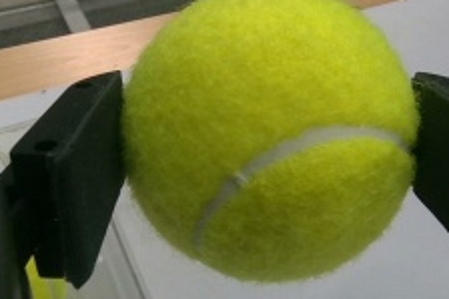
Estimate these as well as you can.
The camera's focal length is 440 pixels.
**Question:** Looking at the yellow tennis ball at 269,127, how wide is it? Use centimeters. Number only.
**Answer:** 5.6

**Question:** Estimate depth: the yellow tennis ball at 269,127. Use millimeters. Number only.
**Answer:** 66

